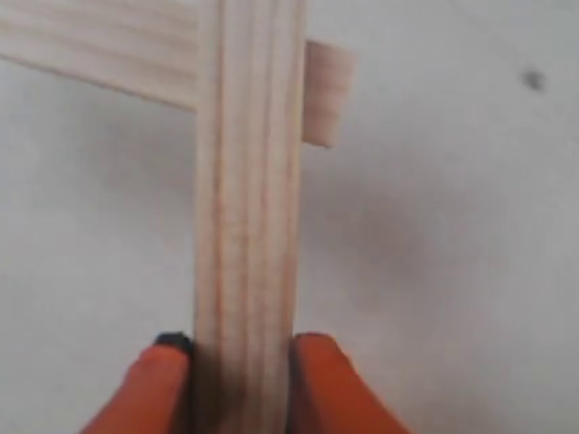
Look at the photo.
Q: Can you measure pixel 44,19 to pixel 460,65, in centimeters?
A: 11.5 cm
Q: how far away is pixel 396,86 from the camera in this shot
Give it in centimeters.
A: 17.7 cm.
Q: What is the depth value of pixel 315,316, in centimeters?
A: The camera is 18.2 cm from pixel 315,316.
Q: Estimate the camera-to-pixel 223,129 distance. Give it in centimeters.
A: Somewhere near 10.2 cm.
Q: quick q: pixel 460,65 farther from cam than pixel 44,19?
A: Yes.
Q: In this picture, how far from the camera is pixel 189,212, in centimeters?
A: 17.8 cm from the camera.
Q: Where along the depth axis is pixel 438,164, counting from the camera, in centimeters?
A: Roughly 18.0 cm from the viewpoint.
